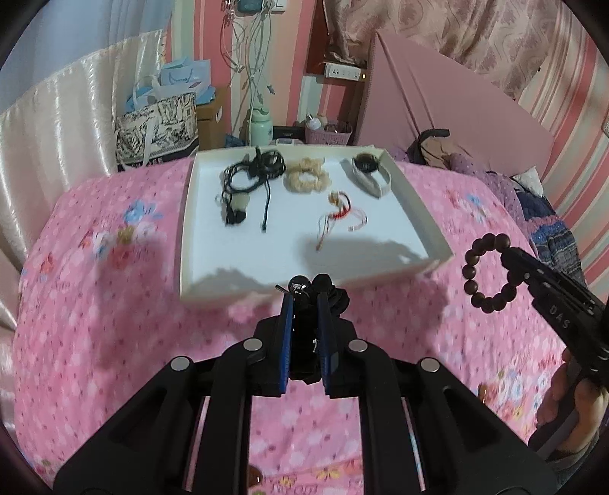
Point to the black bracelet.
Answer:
(327, 291)

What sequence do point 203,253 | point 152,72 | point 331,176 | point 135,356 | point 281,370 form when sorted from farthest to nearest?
point 152,72 → point 331,176 → point 203,253 → point 135,356 → point 281,370

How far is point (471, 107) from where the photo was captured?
815mm

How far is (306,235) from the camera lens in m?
0.289

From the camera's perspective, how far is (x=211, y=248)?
259 mm

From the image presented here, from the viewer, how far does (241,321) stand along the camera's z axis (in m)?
0.217

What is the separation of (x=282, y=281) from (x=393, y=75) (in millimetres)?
901

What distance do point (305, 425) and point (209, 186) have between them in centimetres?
32.0

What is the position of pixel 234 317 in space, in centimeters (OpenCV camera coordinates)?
(-6.9, 7.4, 21.8)

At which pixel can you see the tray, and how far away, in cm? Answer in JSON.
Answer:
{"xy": [414, 213], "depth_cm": 33.1}

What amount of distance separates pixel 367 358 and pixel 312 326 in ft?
0.141

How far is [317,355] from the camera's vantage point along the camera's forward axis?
102mm

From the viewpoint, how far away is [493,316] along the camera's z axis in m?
0.248

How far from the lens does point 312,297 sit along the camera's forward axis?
0.380 feet

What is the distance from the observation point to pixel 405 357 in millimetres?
213

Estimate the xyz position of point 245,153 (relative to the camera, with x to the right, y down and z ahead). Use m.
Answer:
(-0.089, -0.136, 0.336)

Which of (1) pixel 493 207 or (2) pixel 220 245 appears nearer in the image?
(2) pixel 220 245

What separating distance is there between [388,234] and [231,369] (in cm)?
28.9

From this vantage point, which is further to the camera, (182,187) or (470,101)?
(470,101)
